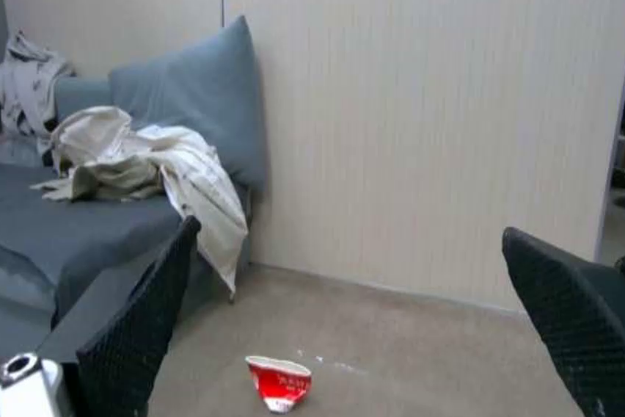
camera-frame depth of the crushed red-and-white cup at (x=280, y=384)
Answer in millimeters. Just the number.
823
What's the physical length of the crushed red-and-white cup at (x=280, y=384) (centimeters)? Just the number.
13.1
